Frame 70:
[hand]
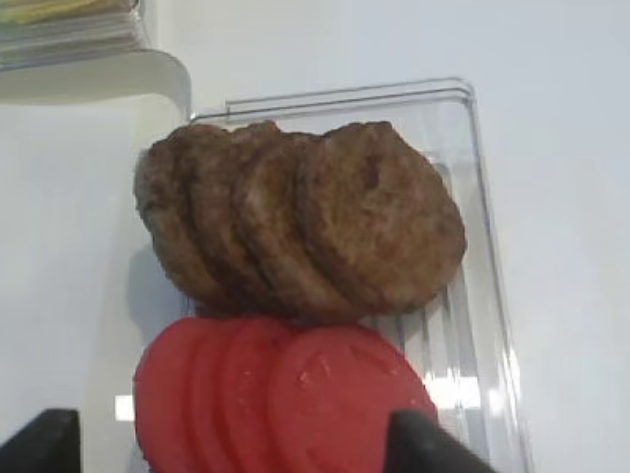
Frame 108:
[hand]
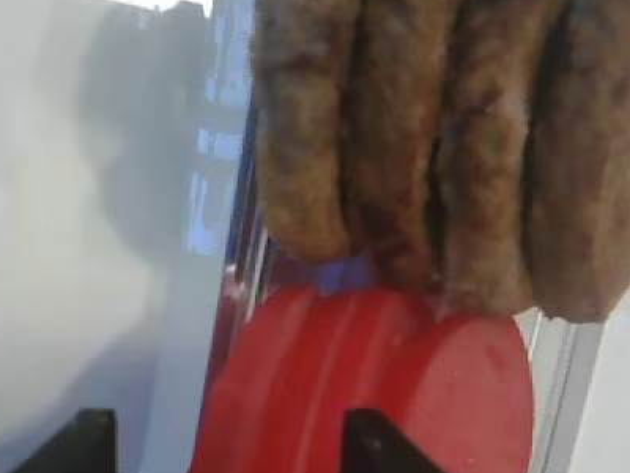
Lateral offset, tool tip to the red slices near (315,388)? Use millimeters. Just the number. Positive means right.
17
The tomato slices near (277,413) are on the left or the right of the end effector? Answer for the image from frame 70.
right
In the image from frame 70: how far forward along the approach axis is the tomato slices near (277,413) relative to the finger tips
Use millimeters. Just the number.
162
